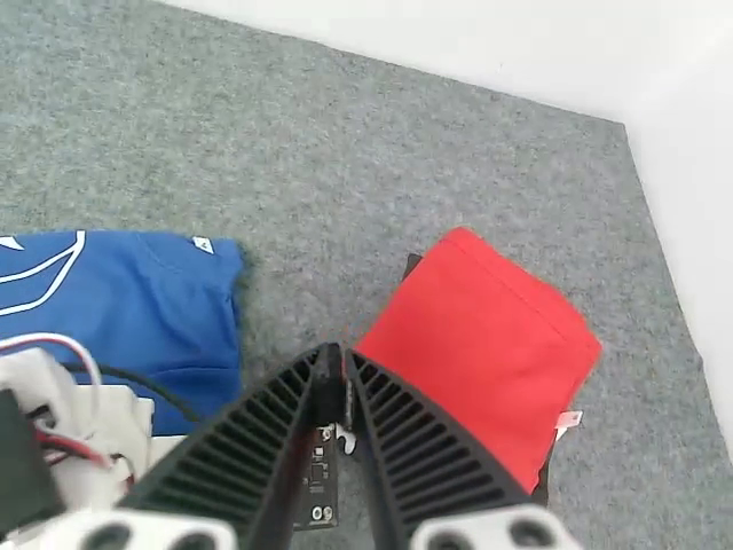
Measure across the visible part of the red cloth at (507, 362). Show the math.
True span ≈ 13.7 cm
Opposite edges: (407, 279), (564, 410)
Span in the image = √((564 - 407)² + (410 - 279)²) = 204 px
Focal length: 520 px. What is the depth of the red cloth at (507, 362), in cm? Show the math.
Depth = focal length × true span / span in the image = 520 × 13.7 / 204 = 34.9 cm
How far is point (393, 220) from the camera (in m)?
0.446
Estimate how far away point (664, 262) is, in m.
0.529
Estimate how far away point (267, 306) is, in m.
0.376
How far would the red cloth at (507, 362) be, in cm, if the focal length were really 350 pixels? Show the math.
Depth = focal length × true span / span in the image = 350 × 13.7 / 204 = 23.5 cm
